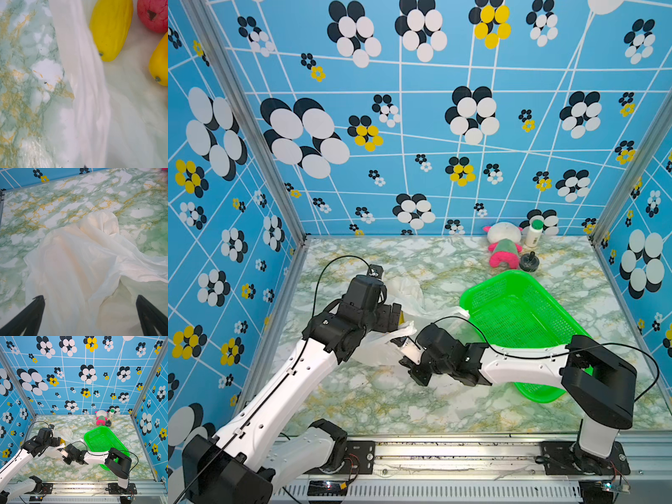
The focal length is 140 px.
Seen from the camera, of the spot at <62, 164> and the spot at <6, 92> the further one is the spot at <6, 92>.
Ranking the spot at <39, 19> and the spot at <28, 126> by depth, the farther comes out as the spot at <39, 19>.
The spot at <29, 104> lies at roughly 196 mm from the camera.
